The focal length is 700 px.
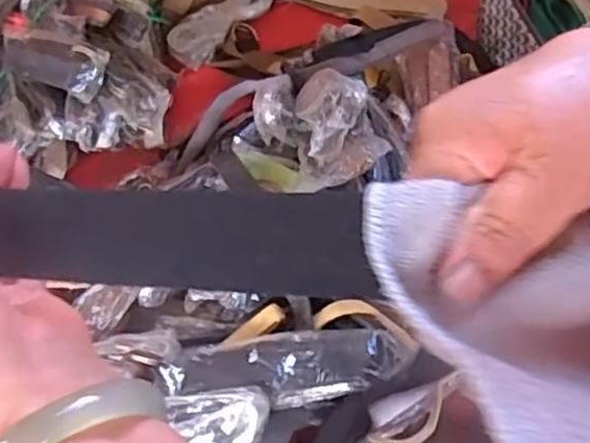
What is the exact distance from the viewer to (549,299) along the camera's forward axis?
21.8 cm

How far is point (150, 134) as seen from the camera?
0.95 m

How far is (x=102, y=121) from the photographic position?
87.0 centimetres

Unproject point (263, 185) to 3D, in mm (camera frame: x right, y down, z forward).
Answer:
(-32, -41, 745)

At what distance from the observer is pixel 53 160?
0.92 m

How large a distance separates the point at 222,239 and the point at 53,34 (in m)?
0.73

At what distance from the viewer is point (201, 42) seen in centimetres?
98.0

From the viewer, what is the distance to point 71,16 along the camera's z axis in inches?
35.27

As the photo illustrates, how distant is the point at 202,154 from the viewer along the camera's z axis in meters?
0.94

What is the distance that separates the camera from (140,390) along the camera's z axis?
27.5 cm

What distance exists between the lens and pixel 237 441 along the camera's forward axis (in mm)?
670

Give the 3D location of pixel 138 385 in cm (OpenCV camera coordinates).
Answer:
(-5.7, 5.9, 27.6)

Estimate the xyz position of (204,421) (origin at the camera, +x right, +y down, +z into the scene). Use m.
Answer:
(-0.079, 0.176, 0.666)

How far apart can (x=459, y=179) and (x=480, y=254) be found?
25mm
